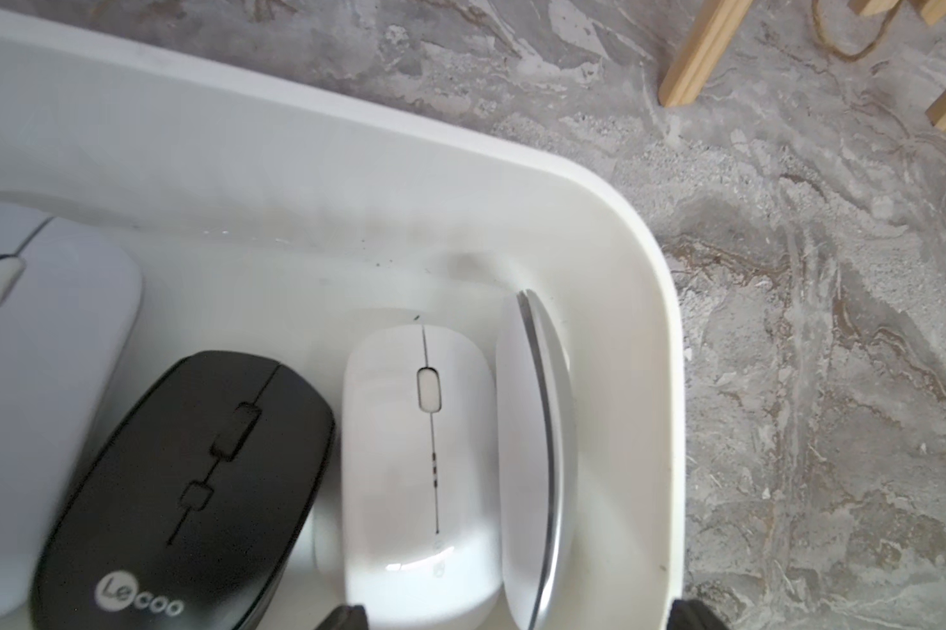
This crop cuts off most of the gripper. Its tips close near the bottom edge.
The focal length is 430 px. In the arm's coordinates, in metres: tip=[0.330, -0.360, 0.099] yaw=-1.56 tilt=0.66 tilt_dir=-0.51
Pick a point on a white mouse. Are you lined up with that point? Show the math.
White mouse: at (420, 451)
Where the gripper would land if lowered vertically: (465, 551)
Gap right in the picture ≈ -0.015 m
Gap up in the picture ≈ 0.031 m
Picture right, in the arm's axes = (cos(yaw), sin(yaw)) = (cos(-1.56), sin(-1.56)) = (0.011, -1.000)
Picture up, in the arm's axes = (-sin(yaw), cos(yaw)) = (1.000, 0.011)
Move = gap right · picture right + gap up · picture up = -0.015 · (0.011, -1.000) + 0.031 · (1.000, 0.011) = (0.031, 0.015) m
New position = tip + move = (0.330, -0.360) + (0.031, 0.015) = (0.361, -0.345) m
Distance to move = √(0.031² + 0.015²) = 0.034 m
Lined up (within 0.02 m)? 0.034 ≥ 0.02, so no
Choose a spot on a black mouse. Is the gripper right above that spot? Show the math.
Black mouse: at (173, 536)
Where the gripper would land if lowered vertically: (465, 551)
Gap right in the picture ≈ -0.081 m
Gap up in the picture ≈ 0.012 m
Picture right, in the arm's axes = (cos(yaw), sin(yaw)) = (cos(-1.56), sin(-1.56)) = (0.011, -1.000)
Picture up, in the arm's axes = (-sin(yaw), cos(yaw)) = (1.000, 0.011)
Move = gap right · picture right + gap up · picture up = -0.081 · (0.011, -1.000) + 0.012 · (1.000, 0.011) = (0.011, 0.081) m
New position = tip + move = (0.330, -0.360) + (0.011, 0.081) = (0.341, -0.279) m
Distance to move = √(0.011² + 0.081²) = 0.082 m
Lined up (within 0.02 m)? 0.082 ≥ 0.02, so no
